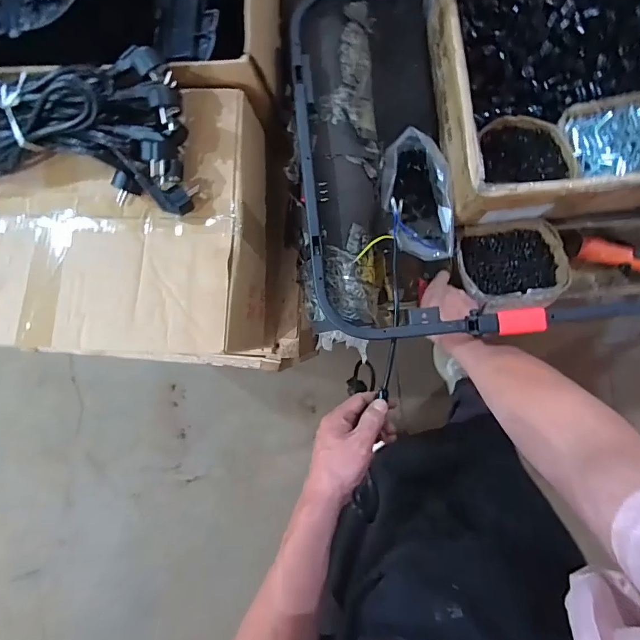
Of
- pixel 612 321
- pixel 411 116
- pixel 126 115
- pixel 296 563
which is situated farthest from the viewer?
pixel 612 321

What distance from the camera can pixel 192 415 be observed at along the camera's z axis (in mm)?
1503

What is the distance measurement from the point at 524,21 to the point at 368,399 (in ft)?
2.233

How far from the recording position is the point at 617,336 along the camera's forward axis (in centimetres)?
141.6

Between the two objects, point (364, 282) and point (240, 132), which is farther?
point (364, 282)

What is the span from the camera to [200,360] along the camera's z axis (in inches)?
32.36

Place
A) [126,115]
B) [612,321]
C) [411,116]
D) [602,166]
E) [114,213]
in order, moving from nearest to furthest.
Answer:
[126,115] → [114,213] → [602,166] → [411,116] → [612,321]

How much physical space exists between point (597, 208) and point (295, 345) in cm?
58.3

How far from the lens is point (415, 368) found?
4.630 ft

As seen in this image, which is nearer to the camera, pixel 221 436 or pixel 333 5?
pixel 333 5

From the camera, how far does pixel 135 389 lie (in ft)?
5.008

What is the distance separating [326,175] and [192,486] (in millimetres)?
1290

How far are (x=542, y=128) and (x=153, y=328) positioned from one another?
0.666 m

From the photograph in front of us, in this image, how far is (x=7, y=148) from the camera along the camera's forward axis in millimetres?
522

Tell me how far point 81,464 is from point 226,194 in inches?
55.92

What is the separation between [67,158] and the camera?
0.570m

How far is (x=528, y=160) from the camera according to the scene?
66.6 centimetres

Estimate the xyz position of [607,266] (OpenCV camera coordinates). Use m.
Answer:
(0.523, -0.101, 0.742)

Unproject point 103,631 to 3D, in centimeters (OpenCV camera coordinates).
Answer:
(-72.4, 103.7, 157.2)

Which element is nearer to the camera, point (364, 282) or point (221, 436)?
point (364, 282)

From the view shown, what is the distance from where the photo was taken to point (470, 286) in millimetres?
681

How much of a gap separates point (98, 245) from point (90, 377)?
46.18 inches

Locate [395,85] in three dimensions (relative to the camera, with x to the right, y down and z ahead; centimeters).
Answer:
(14.5, -44.8, 76.1)
